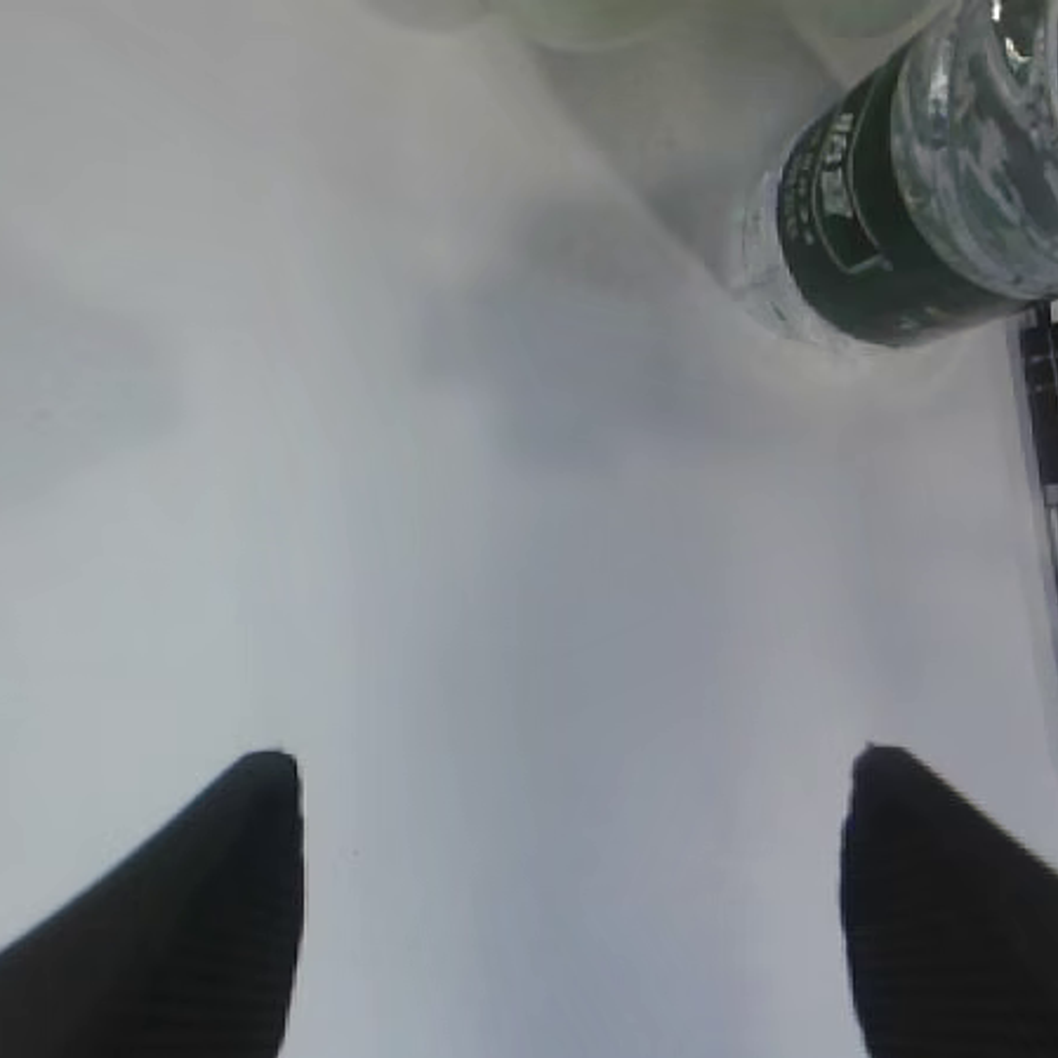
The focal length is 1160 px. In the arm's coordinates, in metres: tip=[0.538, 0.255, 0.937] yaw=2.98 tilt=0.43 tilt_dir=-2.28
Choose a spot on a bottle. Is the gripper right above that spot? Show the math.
Bottle: pixel (1049, 147)
Going straight down, the gripper lands at: (414, 655)
Error right in the image: about 0.087 m
Error up in the image: about 0.092 m
Image right, in the arm's axes = (cos(yaw), sin(yaw)) = (cos(2.98), sin(2.98)) = (-0.987, 0.161)
Image up, in the arm's axes = (-sin(yaw), cos(yaw)) = (-0.161, -0.987)
Move = error right * image right + error up * image up = 0.087 * (-0.987, 0.161) + 0.092 * (-0.161, -0.987) = (-0.101, -0.077) m
Goal = tip + move = (0.538, 0.255) + (-0.101, -0.077) = (0.437, 0.178) m
Distance to move = sqrt((-0.101)^2 + (-0.077)^2) = 0.127 m
Lined up (within 0.02 m)? 0.127 >= 0.02, so no
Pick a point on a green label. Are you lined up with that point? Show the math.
Green label: pixel (861, 260)
Going straight down, the gripper lands at: (414, 655)
Error right in the image: about 0.086 m
Error up in the image: about 0.087 m
Image right, in the arm's axes = (cos(yaw), sin(yaw)) = (cos(2.98), sin(2.98)) = (-0.987, 0.161)
Image up, in the arm's axes = (-sin(yaw), cos(yaw)) = (-0.161, -0.987)
Move = error right * image right + error up * image up = 0.086 * (-0.987, 0.161) + 0.087 * (-0.161, -0.987) = (-0.099, -0.072) m
Goal = tip + move = (0.538, 0.255) + (-0.099, -0.072) = (0.439, 0.183) m
Distance to move = sqrt((-0.099)^2 + (-0.072)^2) = 0.122 m
Lined up (within 0.02 m)? 0.122 >= 0.02, so no
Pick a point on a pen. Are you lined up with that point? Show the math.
Pen: pixel (1054, 354)
Going straight down, the gripper lands at: (414, 655)
Error right in the image: about 0.167 m
Error up in the image: about 0.077 m
Image right, in the arm's axes = (cos(yaw), sin(yaw)) = (cos(2.98), sin(2.98)) = (-0.987, 0.161)
Image up, in the arm's axes = (-sin(yaw), cos(yaw)) = (-0.161, -0.987)
Move = error right * image right + error up * image up = 0.167 * (-0.987, 0.161) + 0.077 * (-0.161, -0.987) = (-0.177, -0.049) m
Goal = tip + move = (0.538, 0.255) + (-0.177, -0.049) = (0.361, 0.206) m
Distance to move = sqrt((-0.177)^2 + (-0.049)^2) = 0.184 m
Lined up (within 0.02 m)? 0.184 >= 0.02, so no
